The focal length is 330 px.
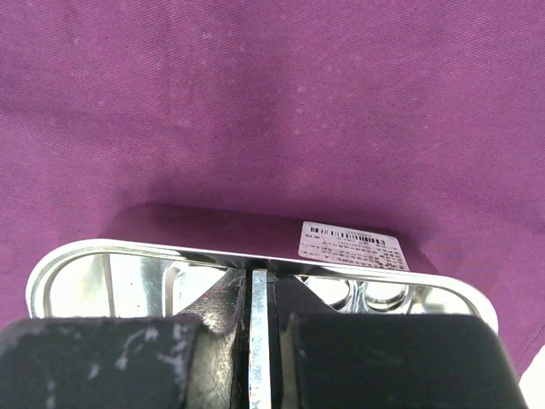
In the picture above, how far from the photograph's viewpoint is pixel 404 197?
13.9cm

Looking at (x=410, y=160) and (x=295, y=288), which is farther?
(x=410, y=160)

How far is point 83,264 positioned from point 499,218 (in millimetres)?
169

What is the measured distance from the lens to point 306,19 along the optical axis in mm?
113

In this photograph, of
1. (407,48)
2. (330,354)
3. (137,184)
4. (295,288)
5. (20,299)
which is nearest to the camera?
(330,354)

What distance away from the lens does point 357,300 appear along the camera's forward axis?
6.08 inches

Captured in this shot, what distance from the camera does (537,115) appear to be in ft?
0.413

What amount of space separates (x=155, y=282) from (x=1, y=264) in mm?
73

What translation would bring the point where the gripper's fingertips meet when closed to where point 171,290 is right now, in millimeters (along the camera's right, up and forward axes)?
(-43, -18, 4)

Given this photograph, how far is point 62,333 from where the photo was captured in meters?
0.033

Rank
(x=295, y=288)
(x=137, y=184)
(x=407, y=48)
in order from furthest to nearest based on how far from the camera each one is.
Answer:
(x=137, y=184)
(x=407, y=48)
(x=295, y=288)

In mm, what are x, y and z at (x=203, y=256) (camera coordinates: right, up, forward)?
(-23, -16, 110)

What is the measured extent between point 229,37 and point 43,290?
0.104m

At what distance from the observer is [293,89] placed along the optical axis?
122 millimetres

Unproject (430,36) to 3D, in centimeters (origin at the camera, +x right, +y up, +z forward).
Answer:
(5.5, 6.0, 11.5)

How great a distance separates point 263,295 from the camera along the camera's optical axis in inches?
3.64

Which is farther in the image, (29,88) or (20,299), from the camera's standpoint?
(20,299)

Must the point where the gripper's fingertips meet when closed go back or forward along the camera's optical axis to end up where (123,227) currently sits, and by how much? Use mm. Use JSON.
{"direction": "back", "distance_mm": 28}

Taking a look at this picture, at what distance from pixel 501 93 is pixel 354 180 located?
2.43 inches

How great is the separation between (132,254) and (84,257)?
0.023 metres

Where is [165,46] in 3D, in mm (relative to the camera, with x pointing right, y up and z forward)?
(-37, 56, 116)

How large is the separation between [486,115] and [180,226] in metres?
0.123

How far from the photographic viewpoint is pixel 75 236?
14.7 centimetres

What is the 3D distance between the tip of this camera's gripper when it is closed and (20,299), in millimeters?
123

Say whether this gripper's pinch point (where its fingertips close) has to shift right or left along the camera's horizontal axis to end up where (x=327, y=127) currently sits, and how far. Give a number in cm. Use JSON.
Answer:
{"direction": "right", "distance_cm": 2.5}

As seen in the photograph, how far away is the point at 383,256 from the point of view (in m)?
0.123

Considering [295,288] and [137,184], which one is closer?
[295,288]
